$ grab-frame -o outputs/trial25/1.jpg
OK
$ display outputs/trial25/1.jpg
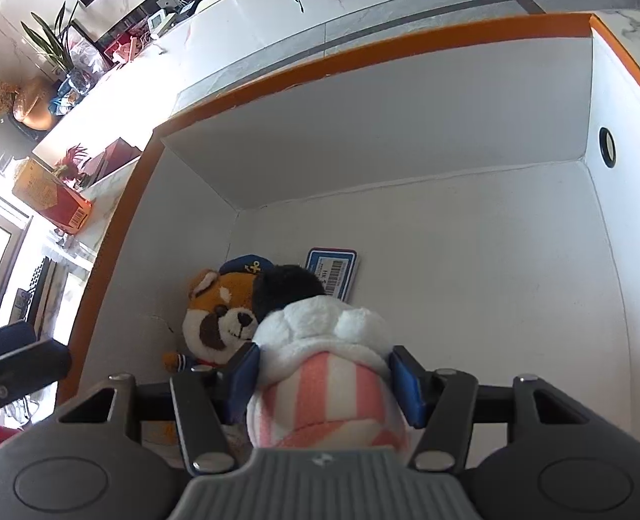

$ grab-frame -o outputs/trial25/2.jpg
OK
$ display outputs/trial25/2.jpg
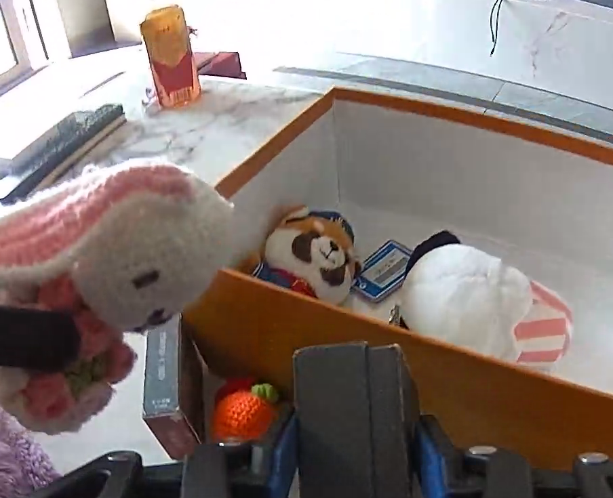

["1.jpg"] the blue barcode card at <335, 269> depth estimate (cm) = 25.7
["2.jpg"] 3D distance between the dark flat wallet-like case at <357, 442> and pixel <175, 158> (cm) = 52.2
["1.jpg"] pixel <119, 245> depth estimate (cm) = 22.6
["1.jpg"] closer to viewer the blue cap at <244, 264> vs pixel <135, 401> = pixel <135, 401>
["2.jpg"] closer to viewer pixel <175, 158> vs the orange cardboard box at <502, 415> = orange cardboard box at <502, 415>
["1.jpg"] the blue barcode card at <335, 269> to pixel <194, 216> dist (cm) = 12.1
